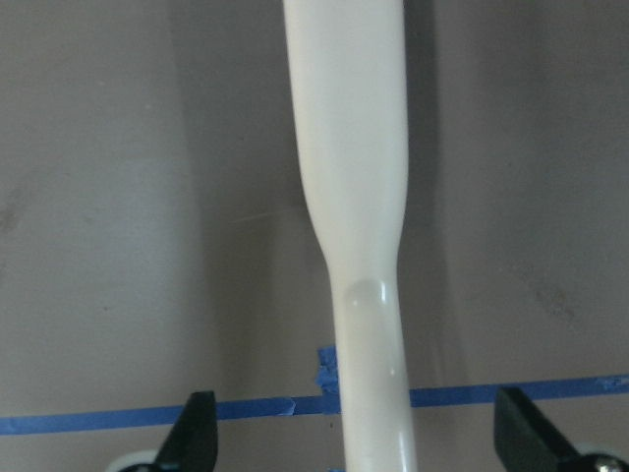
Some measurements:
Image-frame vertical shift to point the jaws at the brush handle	Up
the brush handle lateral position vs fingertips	0.3 centimeters to the left
